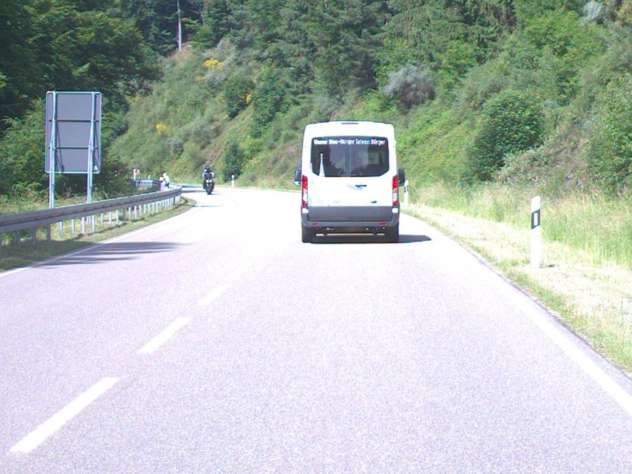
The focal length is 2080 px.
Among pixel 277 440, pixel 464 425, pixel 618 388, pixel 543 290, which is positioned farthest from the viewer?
pixel 543 290

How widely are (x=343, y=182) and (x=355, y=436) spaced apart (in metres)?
29.2

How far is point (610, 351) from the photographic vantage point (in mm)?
17309

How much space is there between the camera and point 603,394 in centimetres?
1391

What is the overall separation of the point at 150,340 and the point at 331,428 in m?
6.44

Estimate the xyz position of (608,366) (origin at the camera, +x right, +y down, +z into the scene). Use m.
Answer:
(2.26, 0.99, 15.98)

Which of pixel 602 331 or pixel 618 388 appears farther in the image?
pixel 602 331

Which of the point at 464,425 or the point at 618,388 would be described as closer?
the point at 464,425

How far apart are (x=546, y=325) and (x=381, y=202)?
2110cm

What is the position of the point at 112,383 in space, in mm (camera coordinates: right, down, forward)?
(-1422, 1019, 14616)

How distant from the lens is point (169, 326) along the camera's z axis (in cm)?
1988

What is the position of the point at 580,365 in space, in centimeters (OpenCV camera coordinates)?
(203, 98, 1594)

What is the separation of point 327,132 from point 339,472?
101 feet

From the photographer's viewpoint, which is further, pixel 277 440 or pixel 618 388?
pixel 618 388

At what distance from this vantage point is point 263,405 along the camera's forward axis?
1335cm

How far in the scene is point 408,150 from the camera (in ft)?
135

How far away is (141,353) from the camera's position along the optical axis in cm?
1693

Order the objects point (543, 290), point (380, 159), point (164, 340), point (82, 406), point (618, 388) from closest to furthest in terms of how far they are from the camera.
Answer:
point (82, 406), point (618, 388), point (164, 340), point (543, 290), point (380, 159)

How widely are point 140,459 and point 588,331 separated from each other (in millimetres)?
9115

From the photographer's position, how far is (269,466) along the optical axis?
10.7 metres

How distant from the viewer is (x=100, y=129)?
189 ft

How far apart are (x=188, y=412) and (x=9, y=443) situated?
5.85ft

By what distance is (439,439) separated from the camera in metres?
11.6
